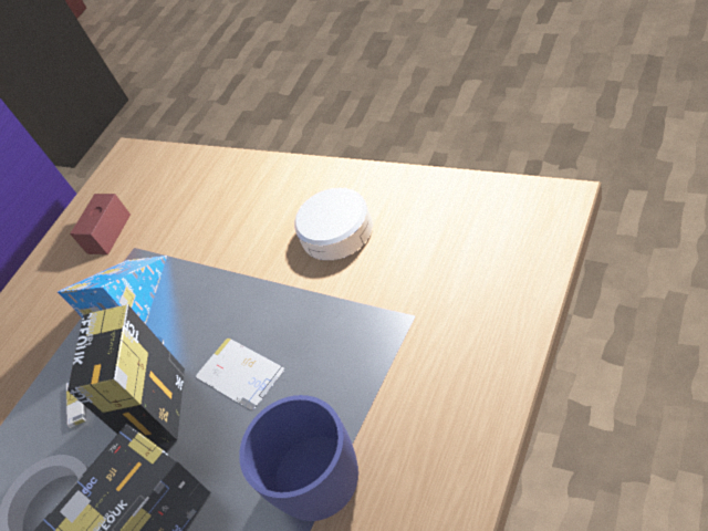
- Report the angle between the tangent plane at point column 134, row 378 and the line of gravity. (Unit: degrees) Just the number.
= 0
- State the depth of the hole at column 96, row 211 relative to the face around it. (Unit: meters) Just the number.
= 0.003
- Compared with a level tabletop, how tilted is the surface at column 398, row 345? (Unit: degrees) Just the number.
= 3
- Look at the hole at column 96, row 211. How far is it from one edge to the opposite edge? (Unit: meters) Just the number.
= 0.017
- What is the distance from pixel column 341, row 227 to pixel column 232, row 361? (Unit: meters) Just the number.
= 0.185
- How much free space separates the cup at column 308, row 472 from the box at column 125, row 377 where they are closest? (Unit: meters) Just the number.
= 0.113
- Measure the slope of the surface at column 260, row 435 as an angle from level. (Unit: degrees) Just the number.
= 88
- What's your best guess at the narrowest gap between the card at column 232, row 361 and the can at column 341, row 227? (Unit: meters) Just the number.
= 0.128
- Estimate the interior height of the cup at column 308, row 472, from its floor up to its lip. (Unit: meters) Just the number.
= 0.062
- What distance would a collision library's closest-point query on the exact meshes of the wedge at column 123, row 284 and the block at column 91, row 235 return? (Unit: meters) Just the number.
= 0.034
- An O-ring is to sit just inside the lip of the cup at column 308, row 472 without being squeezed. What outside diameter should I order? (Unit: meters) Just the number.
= 0.083
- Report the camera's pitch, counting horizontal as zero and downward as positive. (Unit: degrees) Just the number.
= 48
